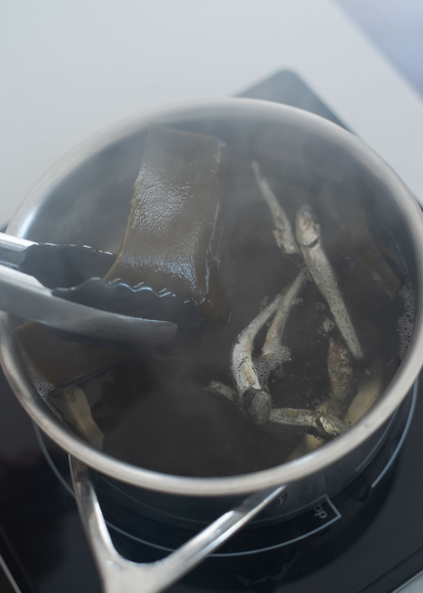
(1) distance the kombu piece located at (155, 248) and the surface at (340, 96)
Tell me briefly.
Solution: Looks like 16.3cm.
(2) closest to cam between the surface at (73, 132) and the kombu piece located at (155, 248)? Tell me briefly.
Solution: Should be the kombu piece located at (155, 248).
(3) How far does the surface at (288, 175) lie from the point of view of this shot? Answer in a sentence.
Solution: I'd say 29.6cm.
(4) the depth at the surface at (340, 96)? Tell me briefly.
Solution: Somewhere near 32.9cm.
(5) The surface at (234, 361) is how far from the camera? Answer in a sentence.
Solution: It's 24.7cm away.
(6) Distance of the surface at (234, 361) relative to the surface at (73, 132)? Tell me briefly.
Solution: Somewhere around 17.3cm.
